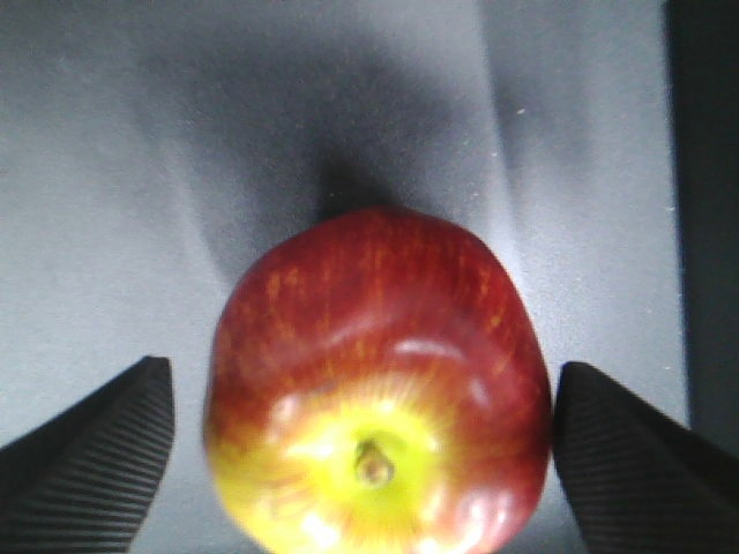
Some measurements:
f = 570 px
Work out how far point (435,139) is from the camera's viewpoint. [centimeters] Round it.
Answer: 15 centimeters
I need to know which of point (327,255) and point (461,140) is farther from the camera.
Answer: point (461,140)
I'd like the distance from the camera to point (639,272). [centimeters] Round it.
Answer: 17 centimeters
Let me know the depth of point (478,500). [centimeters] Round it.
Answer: 10 centimeters
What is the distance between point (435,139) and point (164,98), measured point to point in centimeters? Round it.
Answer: 7 centimeters
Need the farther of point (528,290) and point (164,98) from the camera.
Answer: point (528,290)
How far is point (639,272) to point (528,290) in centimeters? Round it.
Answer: 3 centimeters
